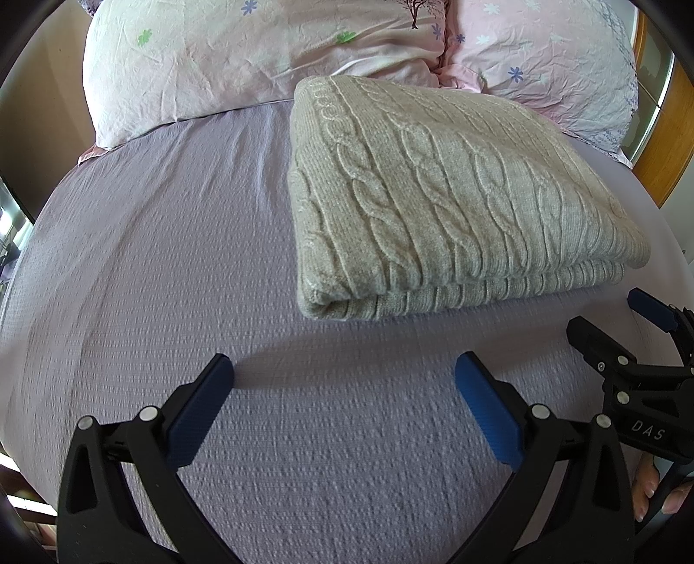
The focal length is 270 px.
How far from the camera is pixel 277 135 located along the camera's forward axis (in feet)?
0.713

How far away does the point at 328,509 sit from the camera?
0.085 meters

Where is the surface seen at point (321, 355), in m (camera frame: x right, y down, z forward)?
(-0.011, 0.032, 0.123)

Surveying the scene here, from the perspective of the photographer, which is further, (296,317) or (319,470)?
(296,317)

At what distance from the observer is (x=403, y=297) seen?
0.392ft

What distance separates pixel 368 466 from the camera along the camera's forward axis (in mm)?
97

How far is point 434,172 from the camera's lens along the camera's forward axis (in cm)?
10.6

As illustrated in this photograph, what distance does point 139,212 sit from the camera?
17.2cm

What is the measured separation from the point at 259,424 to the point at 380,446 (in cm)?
5.4

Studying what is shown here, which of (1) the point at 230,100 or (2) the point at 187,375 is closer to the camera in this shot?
(2) the point at 187,375

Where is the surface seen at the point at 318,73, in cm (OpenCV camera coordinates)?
(-3.1, -24.9, 23.7)

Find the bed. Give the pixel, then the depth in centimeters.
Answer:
[152,260], 14.9 centimeters

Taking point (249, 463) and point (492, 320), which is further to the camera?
point (492, 320)

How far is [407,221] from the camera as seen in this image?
0.337 feet

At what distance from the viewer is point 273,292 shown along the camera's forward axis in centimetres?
14.0

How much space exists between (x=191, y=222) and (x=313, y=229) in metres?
0.117

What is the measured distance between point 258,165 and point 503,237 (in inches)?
7.31

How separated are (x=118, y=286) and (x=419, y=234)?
0.626 feet
